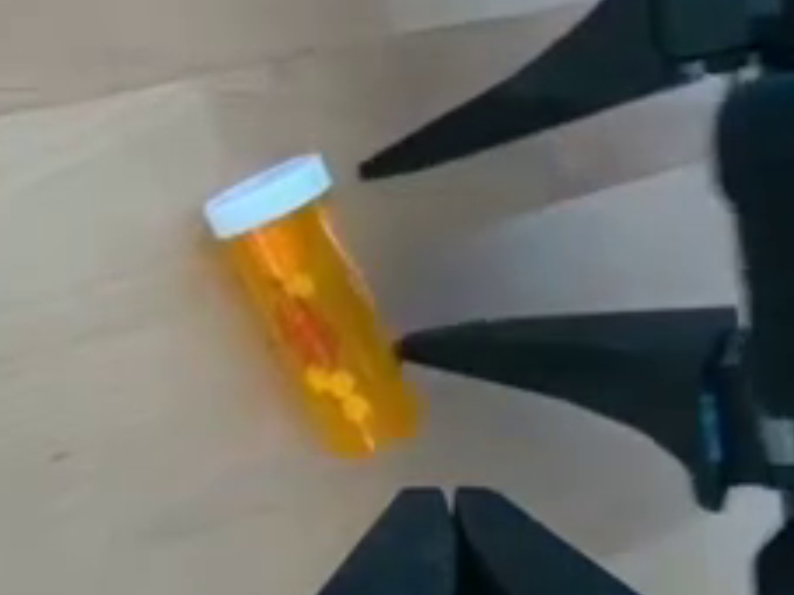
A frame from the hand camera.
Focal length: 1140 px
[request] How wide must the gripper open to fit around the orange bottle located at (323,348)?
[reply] 2.5 centimeters
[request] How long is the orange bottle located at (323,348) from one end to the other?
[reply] 6.6 centimeters
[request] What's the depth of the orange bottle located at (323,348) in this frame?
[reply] 24.7 centimeters
